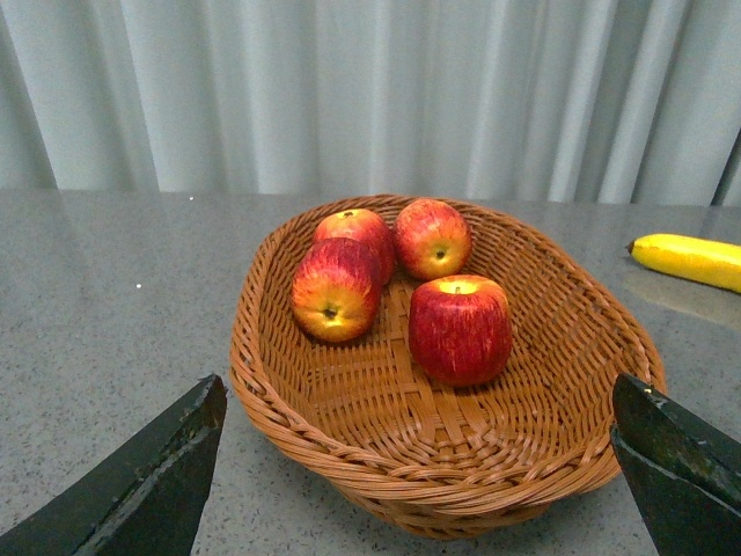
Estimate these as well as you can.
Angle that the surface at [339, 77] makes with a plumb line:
0°
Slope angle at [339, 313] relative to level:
89°
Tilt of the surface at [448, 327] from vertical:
25°
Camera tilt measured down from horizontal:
29°
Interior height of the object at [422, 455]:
5.8 cm
